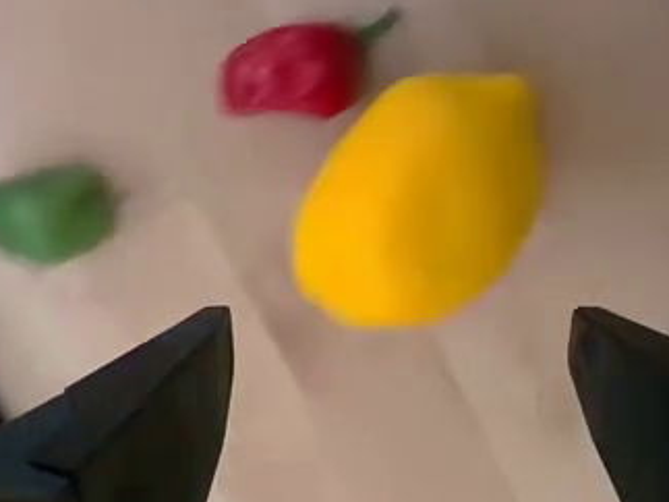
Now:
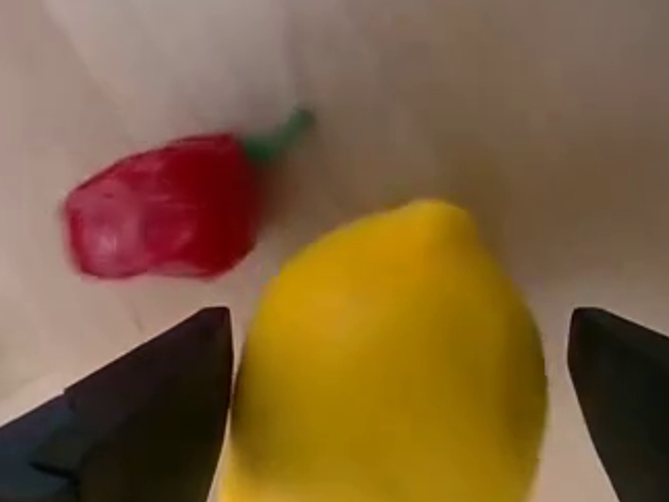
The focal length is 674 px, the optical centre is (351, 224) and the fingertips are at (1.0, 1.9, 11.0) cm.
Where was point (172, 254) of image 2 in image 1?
[296, 100]
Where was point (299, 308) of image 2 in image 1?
[382, 135]
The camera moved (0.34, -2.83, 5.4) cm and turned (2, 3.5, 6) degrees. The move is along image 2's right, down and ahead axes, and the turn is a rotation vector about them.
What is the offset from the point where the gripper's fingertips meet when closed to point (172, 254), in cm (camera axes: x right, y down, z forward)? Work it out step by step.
Match in image 1: (296, 100)
Lens distortion: small
With the camera's turn undone = (296, 100) rotated by (-2, -3.5, -6) degrees = (243, 132)
Parallax in y = 132 - 254 = -122 px
Pixels from centre = 132 - 224 = -92 px
Depth = (focal length * move down - pixels from centre * move ahead) / parallax = (674 * (-2.83) - (-92) * 5.4) / (-122) = (-1907.42 - (-496.8)) / (-122) = -1410.62 / (-122) = 11.6 cm
Right of the camera = (x - centre x) * depth / focal length = (172 - 351) * 11.6 / 674 = -3.1 cm
Down from the camera = (y - centre y) * depth / focal length = (254 - 224) * 11.6 / 674 = 0.5 cm
From the fingertips = (right, down, depth) - fingertips = (-3.1, 0.5, 11.6) - (1.0, 1.9, 11.0) = (-4.1, -1.4, 0.6) cm
Between the fingers? maybe
